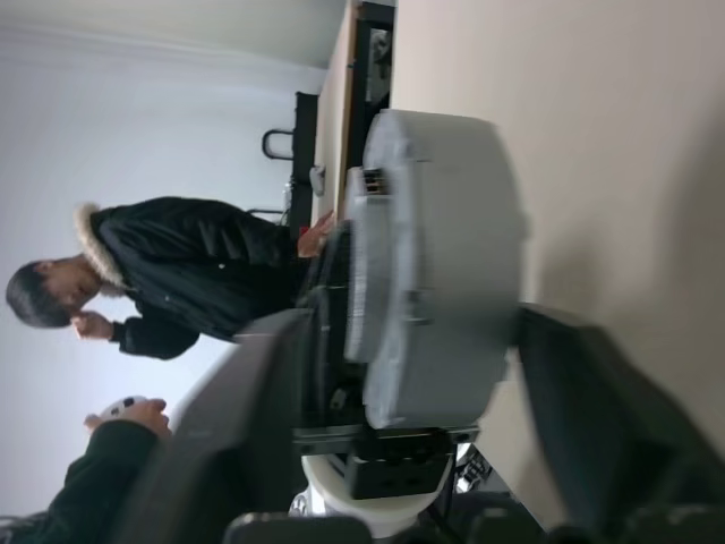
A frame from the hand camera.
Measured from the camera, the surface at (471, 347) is 93 millimetres away.
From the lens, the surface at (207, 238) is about 1065 millimetres away.
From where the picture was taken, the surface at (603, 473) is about 74 millimetres away.
